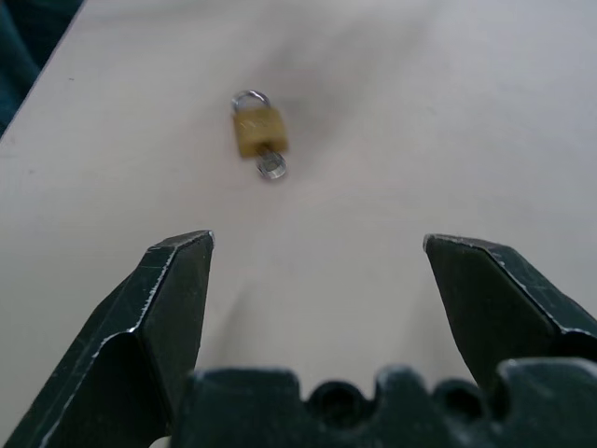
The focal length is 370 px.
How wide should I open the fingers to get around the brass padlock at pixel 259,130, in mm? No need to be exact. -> Approximately 24 mm
